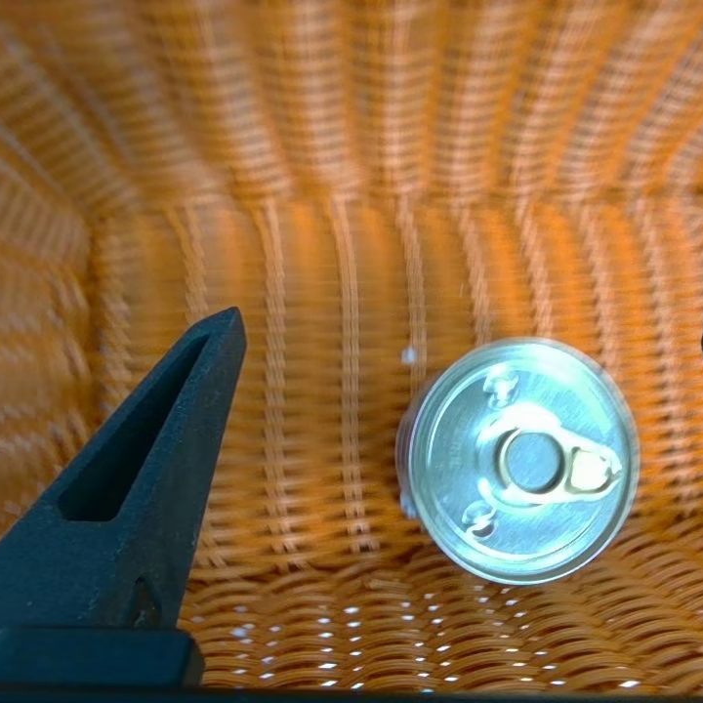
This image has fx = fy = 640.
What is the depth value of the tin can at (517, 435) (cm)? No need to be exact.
18 cm

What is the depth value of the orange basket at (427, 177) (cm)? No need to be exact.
21 cm

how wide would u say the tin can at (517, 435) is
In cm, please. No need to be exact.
7 cm

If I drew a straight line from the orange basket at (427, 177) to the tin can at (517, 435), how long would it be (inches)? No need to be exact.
4 in

